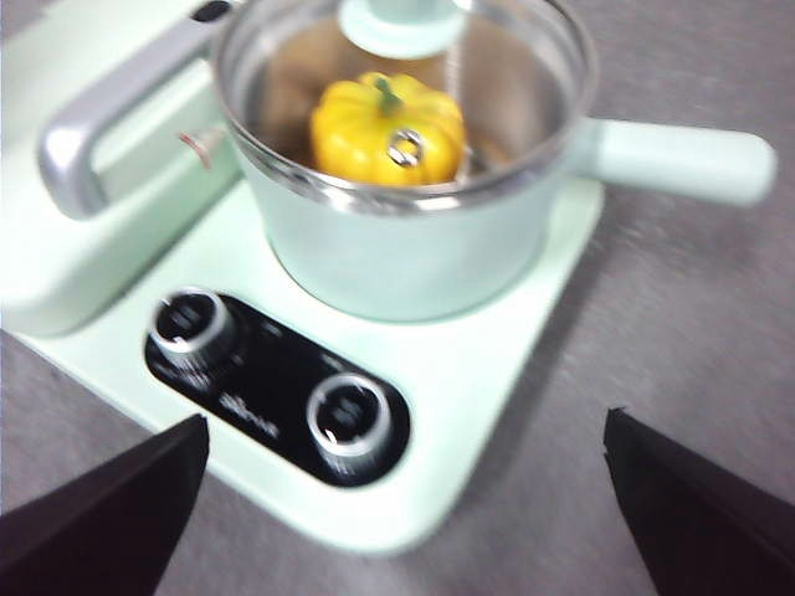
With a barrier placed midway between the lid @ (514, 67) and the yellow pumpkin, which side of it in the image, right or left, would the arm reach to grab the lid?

right

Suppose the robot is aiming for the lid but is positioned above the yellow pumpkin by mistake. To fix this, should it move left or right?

right

